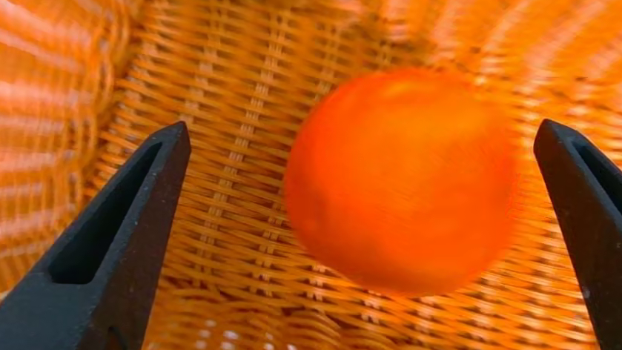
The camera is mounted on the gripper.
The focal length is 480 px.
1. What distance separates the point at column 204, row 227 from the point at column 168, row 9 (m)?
I get 0.092 metres.
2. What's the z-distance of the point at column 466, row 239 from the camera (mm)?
Estimated at 140 millimetres.
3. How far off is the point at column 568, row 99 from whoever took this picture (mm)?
Close to 205 millimetres.
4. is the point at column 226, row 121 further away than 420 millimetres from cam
Nope
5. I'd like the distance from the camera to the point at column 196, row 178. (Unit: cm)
Around 19.8 centimetres.
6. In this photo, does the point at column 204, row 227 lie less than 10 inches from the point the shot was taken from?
Yep
